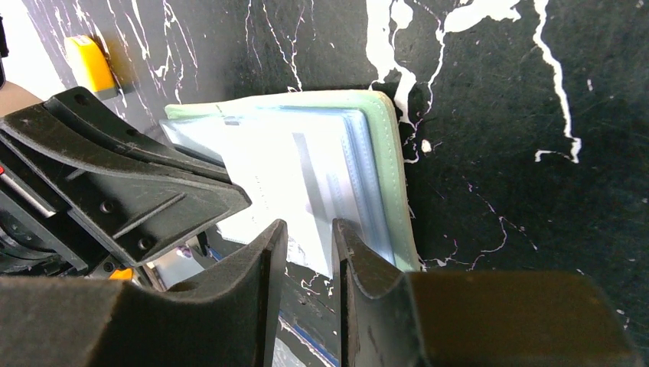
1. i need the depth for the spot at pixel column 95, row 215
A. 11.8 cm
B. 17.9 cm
B
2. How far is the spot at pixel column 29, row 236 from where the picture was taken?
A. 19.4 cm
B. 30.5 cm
A
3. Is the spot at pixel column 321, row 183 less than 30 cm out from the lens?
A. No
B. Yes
B
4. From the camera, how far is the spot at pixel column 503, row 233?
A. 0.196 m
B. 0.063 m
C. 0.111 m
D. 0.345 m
C
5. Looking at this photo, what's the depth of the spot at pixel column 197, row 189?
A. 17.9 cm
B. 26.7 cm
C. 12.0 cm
A
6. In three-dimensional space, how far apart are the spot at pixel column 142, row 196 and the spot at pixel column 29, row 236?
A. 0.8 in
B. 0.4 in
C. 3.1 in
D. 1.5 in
C
